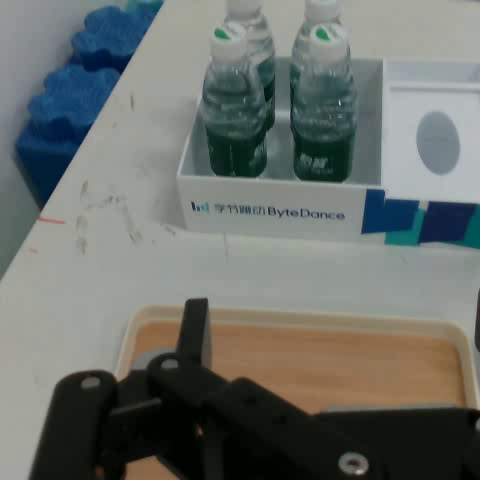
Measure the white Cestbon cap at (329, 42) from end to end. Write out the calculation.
Physical span ≈ 3.2 cm
Edge pixels: (329, 24), (329, 62)
Apparent span = 62 - 24 = 38 px
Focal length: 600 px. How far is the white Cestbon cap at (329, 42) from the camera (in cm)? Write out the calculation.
Distance = focal length · physical span / apparent span = 600 · 3.2 / 38 = 50.5 cm
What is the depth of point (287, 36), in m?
0.84
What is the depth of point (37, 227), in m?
0.65
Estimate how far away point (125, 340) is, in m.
0.54
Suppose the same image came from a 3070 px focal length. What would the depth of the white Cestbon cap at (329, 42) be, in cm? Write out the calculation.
Distance = focal length · physical span / apparent span = 3070 · 3.2 / 38 = 258.5 cm
